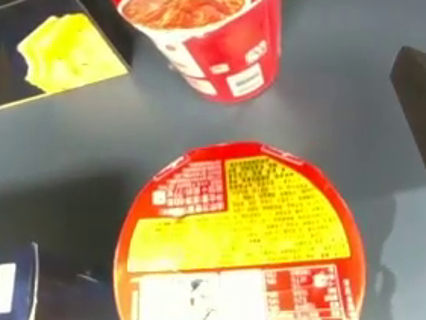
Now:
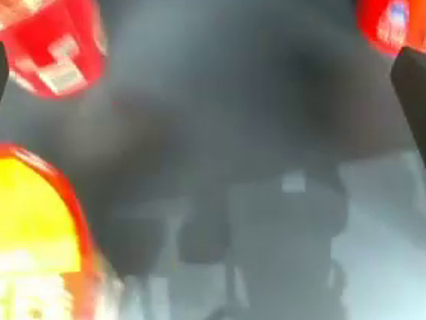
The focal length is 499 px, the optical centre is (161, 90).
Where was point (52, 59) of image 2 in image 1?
[244, 64]
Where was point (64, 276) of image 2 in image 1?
[336, 265]
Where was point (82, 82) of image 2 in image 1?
[261, 85]
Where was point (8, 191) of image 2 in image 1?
[260, 185]
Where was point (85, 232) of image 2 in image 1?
[349, 223]
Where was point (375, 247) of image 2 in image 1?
out of view
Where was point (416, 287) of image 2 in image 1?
out of view
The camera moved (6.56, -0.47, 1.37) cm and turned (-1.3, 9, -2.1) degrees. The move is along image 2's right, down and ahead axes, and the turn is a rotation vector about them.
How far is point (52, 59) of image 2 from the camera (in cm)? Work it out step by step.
In image 1: (244, 64)
Lens distortion: small
Without the rotation = (244, 64) rotated by (1.3, -9, 2.1) degrees = (166, 55)
Disparity in x = 166 - 52 = 114 px
Pixels from centre = 166 - 161 = 5 px
Depth = (focal length * move right - pixels from centre * move ahead) / disparity = (499 * 6.56 - 5 * 1.37) / 114 = (3273.44 - 6.85) / 114 = 3266.59 / 114 = 28.7 cm
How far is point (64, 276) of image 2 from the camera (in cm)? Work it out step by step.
In image 1: (336, 265)
Lens distortion: small
Without the rotation = (336, 265) rotated by (1.3, -9, 2.1) degrees = (245, 250)
Disparity in x = 245 - 64 = 181 px
Pixels from centre = 245 - 161 = 84 px
Depth = (focal length * move right - pixels from centre * move ahead) / disparity = (499 * 6.56 - 84 * 1.37) / 181 = (3273.44 - 115.08) / 181 = 3158.36 / 181 = 17.4 cm
